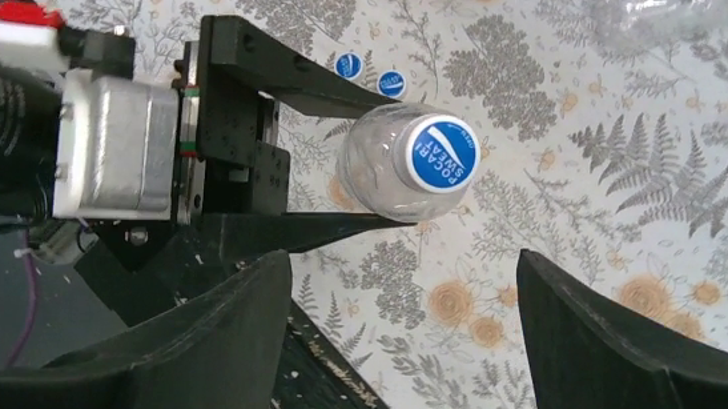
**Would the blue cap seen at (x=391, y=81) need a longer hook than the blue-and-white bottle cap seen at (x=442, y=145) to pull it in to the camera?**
yes

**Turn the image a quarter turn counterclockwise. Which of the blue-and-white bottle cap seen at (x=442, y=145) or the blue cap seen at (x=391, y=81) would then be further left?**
the blue cap

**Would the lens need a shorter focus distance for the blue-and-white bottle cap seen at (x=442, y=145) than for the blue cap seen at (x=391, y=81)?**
yes

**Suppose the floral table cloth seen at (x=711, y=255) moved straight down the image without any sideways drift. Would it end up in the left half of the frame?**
no

